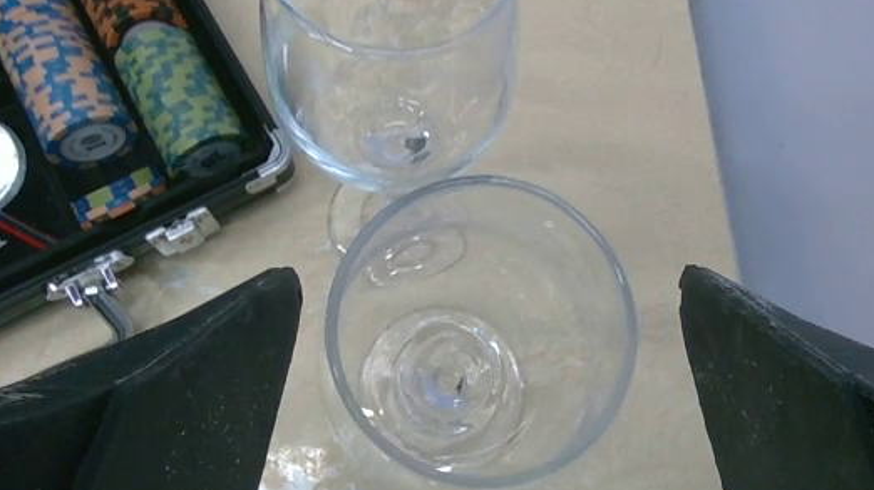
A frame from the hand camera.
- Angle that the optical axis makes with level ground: 72 deg
